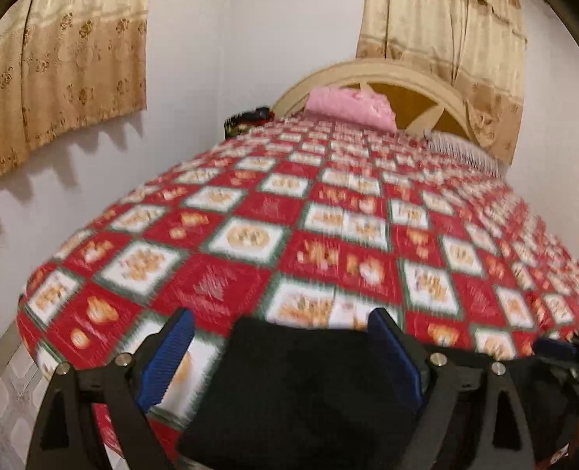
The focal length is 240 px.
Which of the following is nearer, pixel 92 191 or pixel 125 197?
pixel 125 197

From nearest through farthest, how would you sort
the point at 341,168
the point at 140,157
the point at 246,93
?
the point at 341,168, the point at 140,157, the point at 246,93

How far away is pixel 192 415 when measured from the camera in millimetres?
120

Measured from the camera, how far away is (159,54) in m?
0.895

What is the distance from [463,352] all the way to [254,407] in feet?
0.624

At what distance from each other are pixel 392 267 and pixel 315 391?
0.609 feet

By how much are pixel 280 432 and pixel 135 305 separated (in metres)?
0.169

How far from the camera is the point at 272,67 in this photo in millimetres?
1431

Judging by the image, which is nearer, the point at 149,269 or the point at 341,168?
the point at 149,269

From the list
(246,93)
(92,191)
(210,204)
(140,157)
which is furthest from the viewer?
(246,93)

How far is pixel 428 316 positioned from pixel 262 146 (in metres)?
0.602

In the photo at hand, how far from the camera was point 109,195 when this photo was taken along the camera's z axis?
0.942 metres

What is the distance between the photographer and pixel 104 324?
161 mm

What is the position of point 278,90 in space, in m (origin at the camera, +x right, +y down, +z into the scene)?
(-0.073, -1.043, 1.512)

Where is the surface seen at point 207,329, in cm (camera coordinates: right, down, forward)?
(-6.9, 8.0, 18.3)

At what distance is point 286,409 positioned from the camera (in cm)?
13.0

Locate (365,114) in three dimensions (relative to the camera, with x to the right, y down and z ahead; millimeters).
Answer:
(417, -660, 1144)

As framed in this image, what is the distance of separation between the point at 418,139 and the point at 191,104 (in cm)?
150.3

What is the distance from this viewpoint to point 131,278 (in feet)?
0.694

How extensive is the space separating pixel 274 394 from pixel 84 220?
117.9 cm

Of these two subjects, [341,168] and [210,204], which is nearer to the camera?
[210,204]

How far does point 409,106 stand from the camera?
1.311 meters

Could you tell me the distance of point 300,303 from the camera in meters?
0.219
